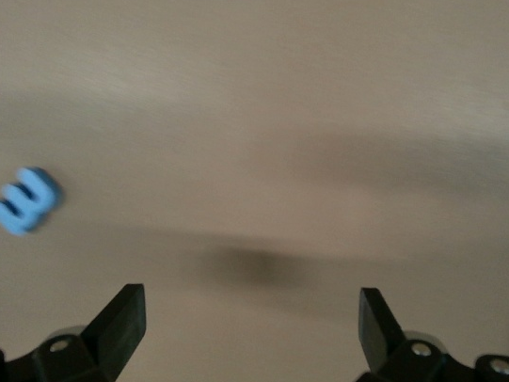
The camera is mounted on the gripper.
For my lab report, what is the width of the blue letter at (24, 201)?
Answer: 2.6 centimetres.
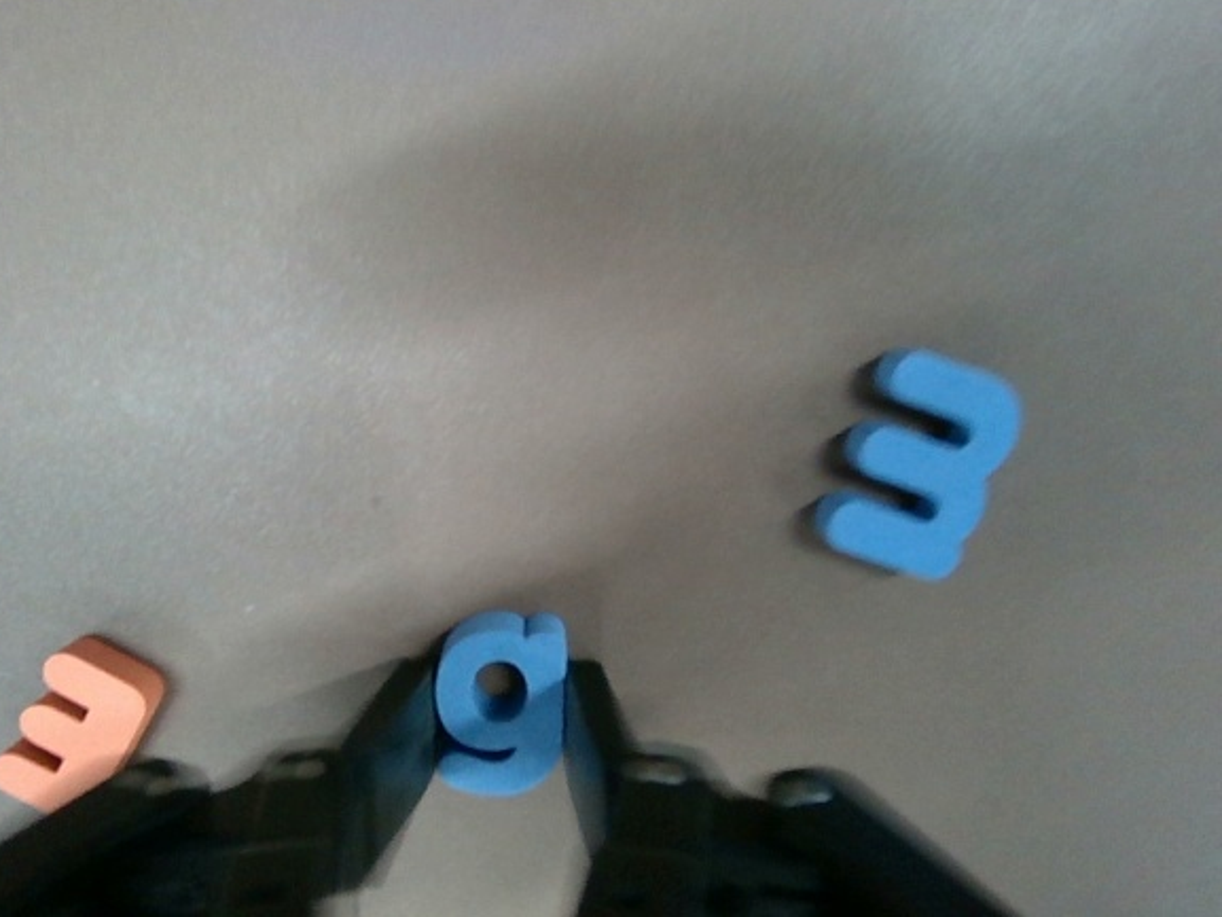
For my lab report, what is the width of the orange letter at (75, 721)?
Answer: 2.1 centimetres.
